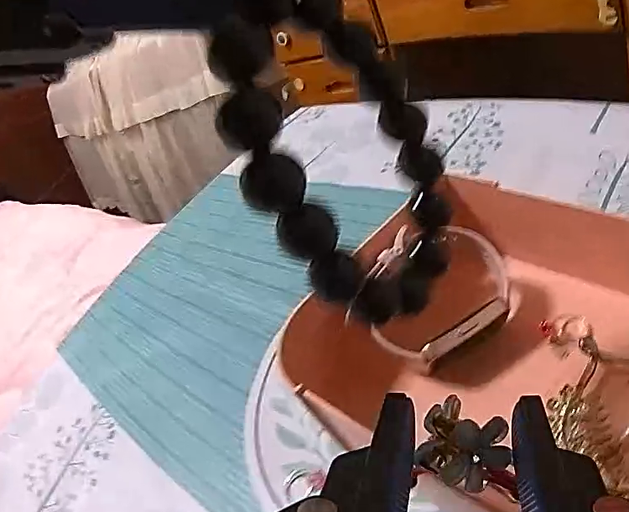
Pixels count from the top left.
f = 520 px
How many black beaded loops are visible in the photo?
There is one black beaded loop.
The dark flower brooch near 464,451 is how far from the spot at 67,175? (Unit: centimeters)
335.3
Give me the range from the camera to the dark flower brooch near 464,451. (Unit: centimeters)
11.6
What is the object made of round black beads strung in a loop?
A beaded bracelet
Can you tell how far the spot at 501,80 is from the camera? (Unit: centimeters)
94.8
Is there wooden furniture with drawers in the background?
Yes, wooden furniture with drawers is visible in the background.
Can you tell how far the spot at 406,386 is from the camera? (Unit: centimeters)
22.5
